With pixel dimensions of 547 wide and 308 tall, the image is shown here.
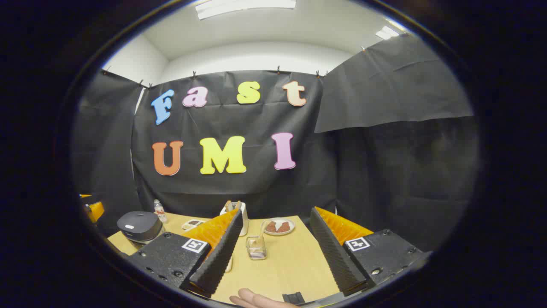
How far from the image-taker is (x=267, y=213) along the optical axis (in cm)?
102.2

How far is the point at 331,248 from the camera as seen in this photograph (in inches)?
2.99

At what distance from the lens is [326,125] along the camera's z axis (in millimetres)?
1025

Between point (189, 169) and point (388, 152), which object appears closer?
point (388, 152)

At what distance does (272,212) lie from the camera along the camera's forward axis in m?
1.032

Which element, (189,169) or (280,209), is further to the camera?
(280,209)

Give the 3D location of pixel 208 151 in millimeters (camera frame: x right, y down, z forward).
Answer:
(-487, -48, 951)

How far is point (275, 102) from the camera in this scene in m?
1.057

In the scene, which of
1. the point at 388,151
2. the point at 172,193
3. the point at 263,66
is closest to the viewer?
the point at 388,151

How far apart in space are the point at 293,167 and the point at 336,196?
1.586 ft

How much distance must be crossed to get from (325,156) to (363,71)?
0.831 m

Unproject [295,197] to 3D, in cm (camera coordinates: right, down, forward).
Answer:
(17.5, 37.8, 108.2)

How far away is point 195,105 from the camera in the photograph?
36.58 inches

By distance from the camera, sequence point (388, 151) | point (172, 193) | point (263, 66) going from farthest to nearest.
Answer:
point (263, 66)
point (172, 193)
point (388, 151)

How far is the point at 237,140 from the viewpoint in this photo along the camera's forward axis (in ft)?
3.290

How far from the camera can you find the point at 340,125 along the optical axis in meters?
0.898

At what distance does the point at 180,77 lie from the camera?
89.4 centimetres

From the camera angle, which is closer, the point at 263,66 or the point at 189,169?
the point at 189,169

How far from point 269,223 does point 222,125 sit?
85.6 cm

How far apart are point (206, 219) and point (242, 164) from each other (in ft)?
1.744

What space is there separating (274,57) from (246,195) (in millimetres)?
1541

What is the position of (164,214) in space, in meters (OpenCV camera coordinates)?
(-0.699, 0.417, 0.591)

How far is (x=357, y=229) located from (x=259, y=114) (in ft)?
3.540
